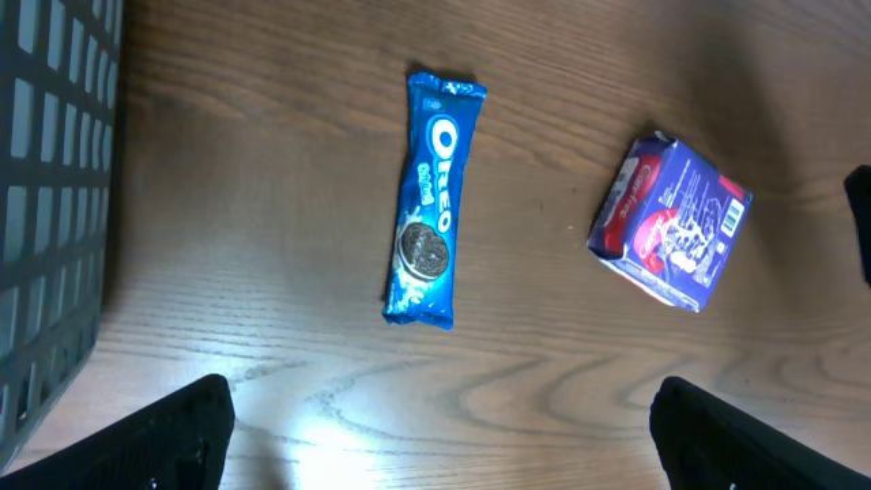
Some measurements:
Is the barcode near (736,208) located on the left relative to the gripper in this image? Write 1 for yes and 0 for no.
0

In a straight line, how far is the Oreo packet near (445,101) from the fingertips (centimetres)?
28.6

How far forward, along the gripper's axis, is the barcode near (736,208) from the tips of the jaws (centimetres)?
31.5

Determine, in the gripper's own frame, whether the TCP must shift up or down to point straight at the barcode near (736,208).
down

